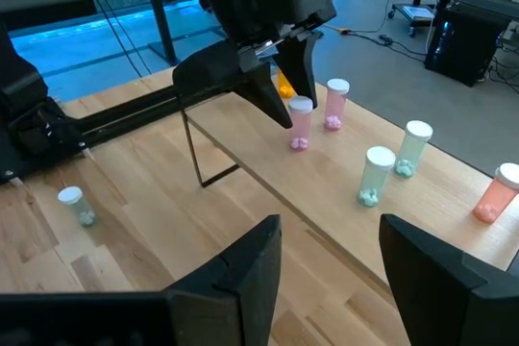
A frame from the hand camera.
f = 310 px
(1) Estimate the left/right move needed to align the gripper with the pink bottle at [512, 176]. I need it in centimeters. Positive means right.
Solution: +17.2
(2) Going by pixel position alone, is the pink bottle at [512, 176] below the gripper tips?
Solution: no
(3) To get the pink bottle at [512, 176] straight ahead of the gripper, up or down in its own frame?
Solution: down
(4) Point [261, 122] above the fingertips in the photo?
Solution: yes
